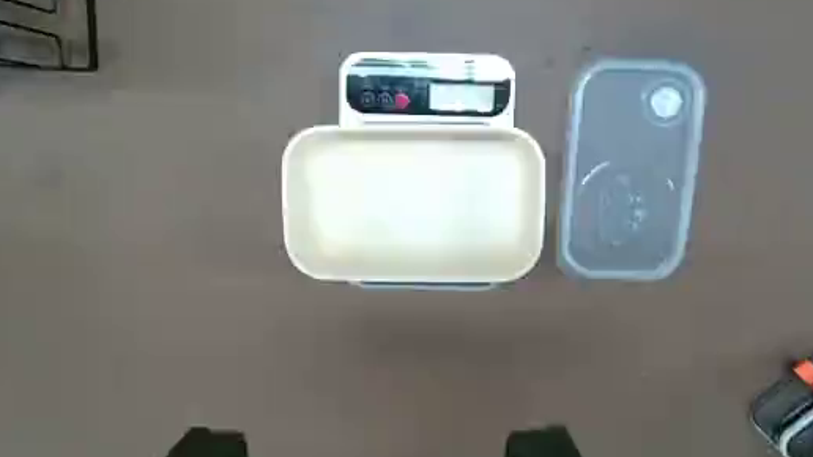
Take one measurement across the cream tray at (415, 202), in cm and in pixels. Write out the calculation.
Real span ≈ 19.9 cm
Edge pixels: (284, 204), (544, 204)
Span in pixels = 544 − 284 = 260 px
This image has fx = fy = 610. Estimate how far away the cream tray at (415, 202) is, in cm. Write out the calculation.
Depth = focal length × real span / span in pixels = 610 × 19.9 / 260 = 46.7 cm
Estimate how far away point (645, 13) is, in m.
0.514
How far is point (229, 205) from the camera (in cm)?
56.2
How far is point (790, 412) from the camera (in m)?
0.543
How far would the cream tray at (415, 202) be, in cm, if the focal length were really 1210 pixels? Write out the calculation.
Depth = focal length × real span / span in pixels = 1210 × 19.9 / 260 = 92.6 cm
